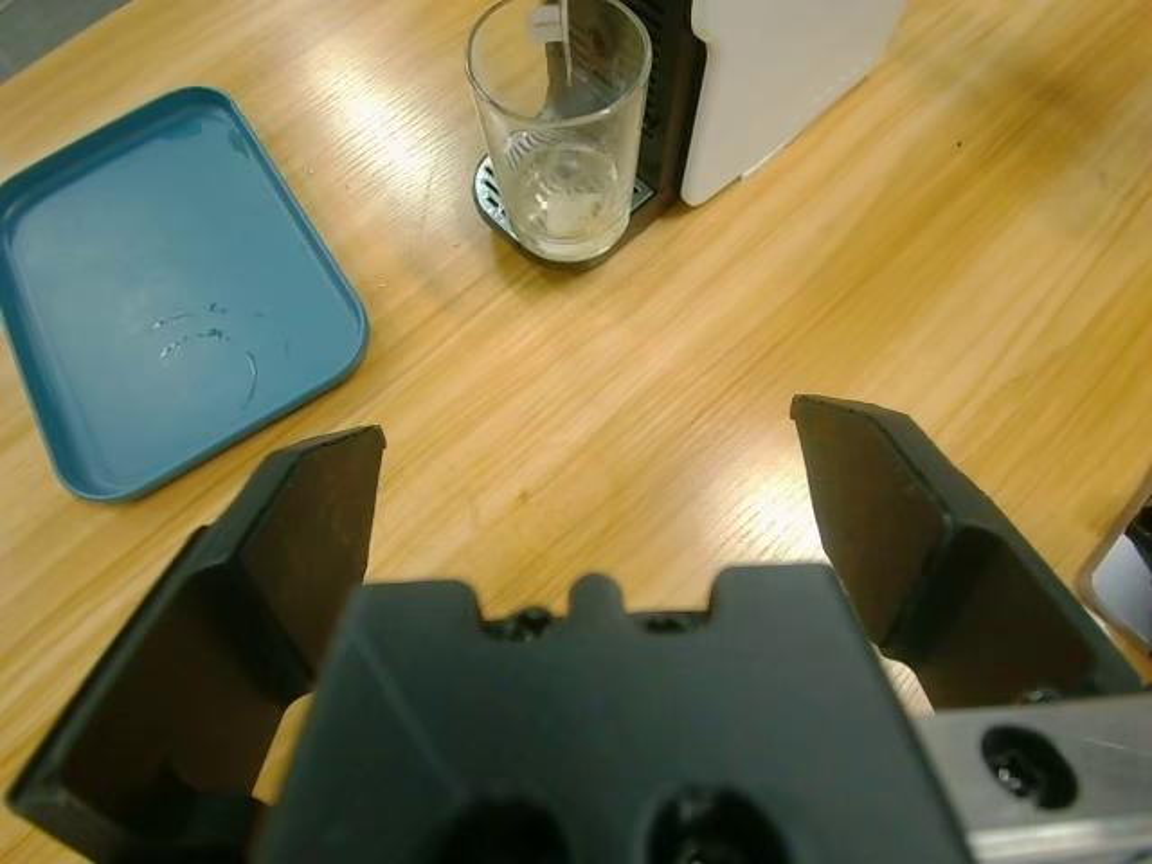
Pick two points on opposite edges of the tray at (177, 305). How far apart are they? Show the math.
Physical size ≈ 17.1 cm
Edges: (20, 369), (299, 208)
Size in the image = √((299 - 20)² + (369 - 208)²) = 322 px
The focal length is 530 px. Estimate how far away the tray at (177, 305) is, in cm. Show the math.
Depth = focal length · physical size / size in the image = 530 · 17.1 / 322 = 28.1 cm
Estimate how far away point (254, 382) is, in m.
0.28
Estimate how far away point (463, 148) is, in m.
0.33
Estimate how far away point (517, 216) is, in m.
0.27
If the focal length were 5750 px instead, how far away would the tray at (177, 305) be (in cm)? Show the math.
Depth = focal length · physical size / size in the image = 5750 · 17.1 / 322 = 305.4 cm
